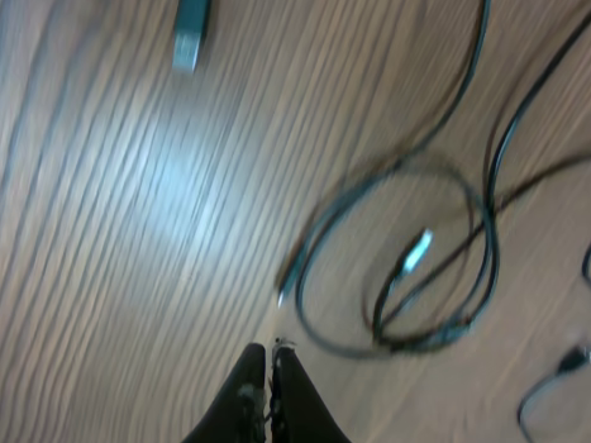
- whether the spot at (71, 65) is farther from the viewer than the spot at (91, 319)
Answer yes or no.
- no
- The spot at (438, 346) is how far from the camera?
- It's about 36.9 centimetres away.
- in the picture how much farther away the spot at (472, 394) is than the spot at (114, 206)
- Approximately 20.9 centimetres.
